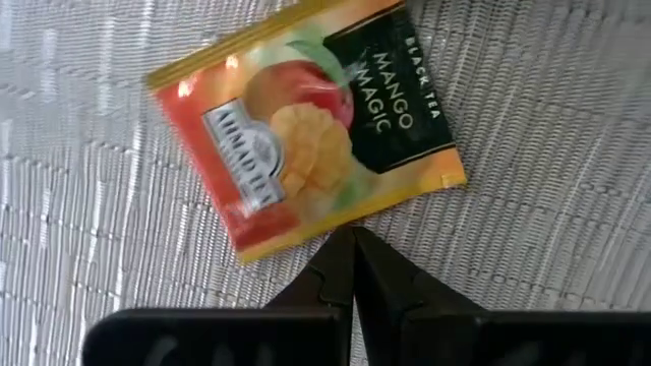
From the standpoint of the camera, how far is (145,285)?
0.12 metres

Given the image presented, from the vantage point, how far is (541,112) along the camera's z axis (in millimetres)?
96

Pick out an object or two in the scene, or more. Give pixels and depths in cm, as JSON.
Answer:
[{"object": "orange-and-black mango tea sachet", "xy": [309, 128], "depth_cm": 9.9}]

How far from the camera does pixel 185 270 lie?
0.12m

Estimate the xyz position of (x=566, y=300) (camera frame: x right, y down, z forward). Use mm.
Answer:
(75, 36, 103)

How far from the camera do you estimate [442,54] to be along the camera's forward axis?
3.81 inches

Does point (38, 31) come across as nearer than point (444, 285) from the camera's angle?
No

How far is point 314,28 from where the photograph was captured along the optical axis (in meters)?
0.09

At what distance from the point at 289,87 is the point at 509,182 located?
0.235 ft

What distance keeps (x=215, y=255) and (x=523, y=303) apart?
103 mm

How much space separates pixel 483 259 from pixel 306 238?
56 millimetres

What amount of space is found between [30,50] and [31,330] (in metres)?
0.10

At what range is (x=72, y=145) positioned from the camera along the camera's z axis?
0.11 meters

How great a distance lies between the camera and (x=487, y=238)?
102 millimetres

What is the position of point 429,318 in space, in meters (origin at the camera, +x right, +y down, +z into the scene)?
(0.016, 0.021, 0.052)

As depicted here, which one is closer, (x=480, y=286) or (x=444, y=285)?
(x=444, y=285)

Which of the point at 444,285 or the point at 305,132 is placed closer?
the point at 444,285

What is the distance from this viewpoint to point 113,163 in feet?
0.37
